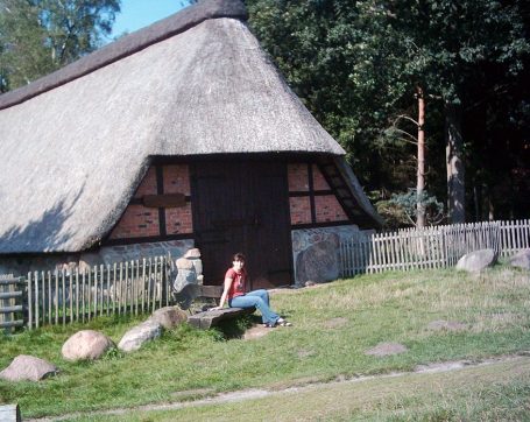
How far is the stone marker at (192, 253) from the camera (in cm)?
1427.3
